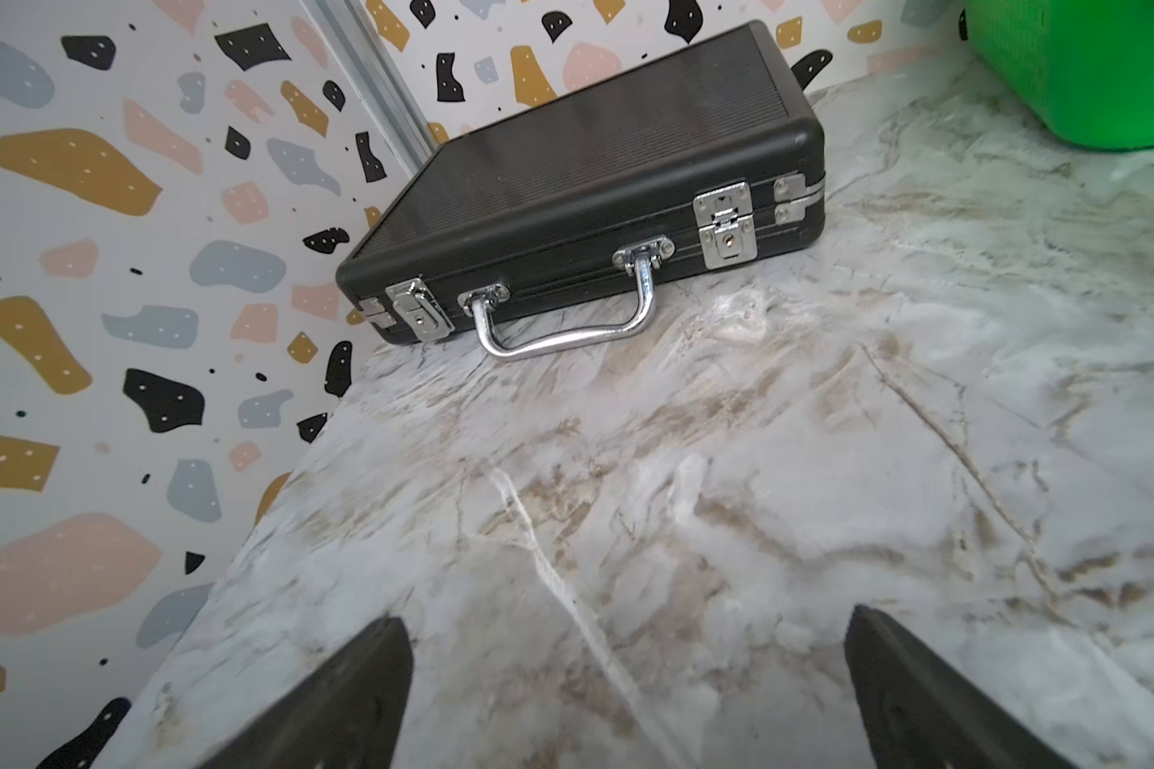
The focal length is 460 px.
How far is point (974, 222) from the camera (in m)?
0.224
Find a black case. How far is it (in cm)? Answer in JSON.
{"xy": [584, 176], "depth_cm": 25.7}
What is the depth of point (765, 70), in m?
0.273
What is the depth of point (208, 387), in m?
0.299
